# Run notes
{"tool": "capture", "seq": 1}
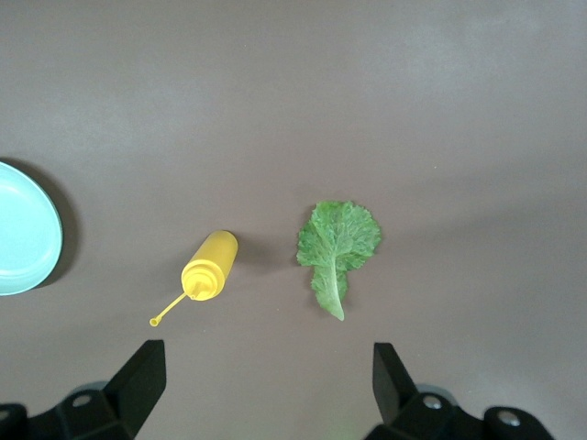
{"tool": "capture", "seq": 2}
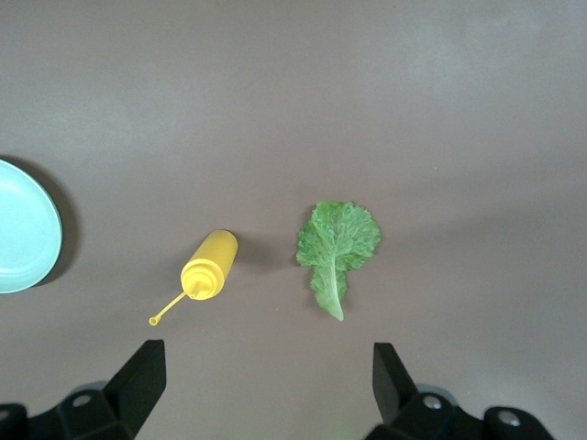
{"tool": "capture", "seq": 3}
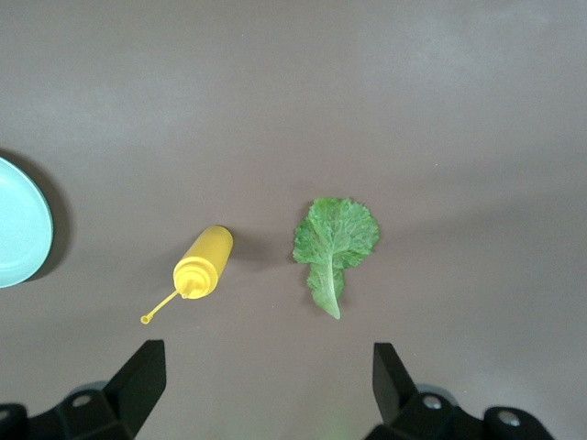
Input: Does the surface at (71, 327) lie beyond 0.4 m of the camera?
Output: Yep
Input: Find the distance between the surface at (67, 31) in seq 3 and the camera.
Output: Looks like 0.444 m.
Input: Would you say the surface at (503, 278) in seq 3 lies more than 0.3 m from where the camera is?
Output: Yep
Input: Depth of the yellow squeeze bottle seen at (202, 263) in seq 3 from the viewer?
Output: About 0.372 m.
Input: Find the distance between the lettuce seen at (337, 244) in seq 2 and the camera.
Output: About 0.508 m.
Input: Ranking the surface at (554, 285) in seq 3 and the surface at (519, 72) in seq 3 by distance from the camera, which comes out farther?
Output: I think the surface at (554, 285) in seq 3.
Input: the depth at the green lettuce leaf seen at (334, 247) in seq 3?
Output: About 0.497 m.
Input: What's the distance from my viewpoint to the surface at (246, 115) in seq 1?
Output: Its depth is about 0.486 m.
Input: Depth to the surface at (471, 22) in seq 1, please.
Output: Roughly 0.466 m from the viewpoint.
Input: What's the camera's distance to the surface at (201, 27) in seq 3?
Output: The surface at (201, 27) in seq 3 sits about 0.446 m away.
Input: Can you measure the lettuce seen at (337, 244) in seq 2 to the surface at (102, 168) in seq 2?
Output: I'd say 0.350 m.
